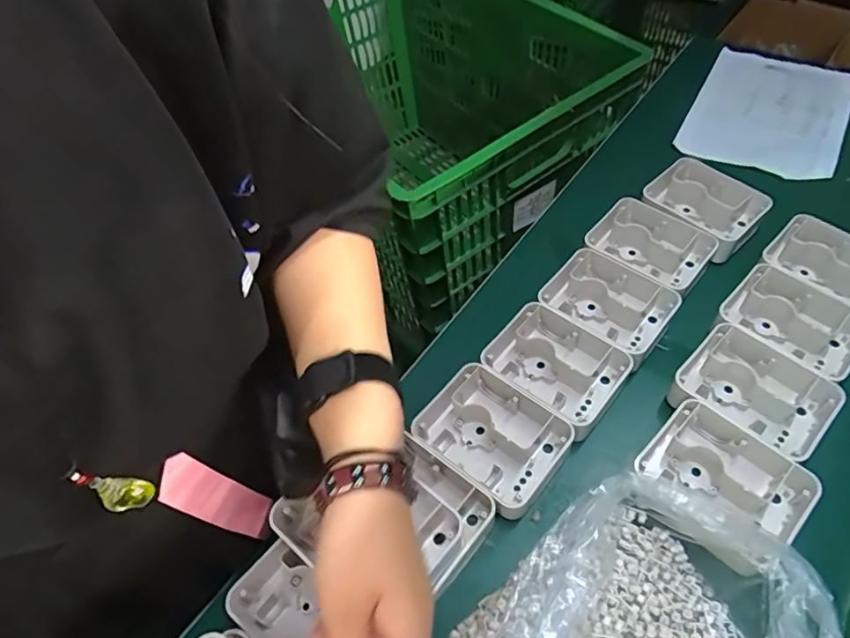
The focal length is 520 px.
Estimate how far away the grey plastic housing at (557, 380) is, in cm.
52.7
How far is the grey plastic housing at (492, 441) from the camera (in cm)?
49.2
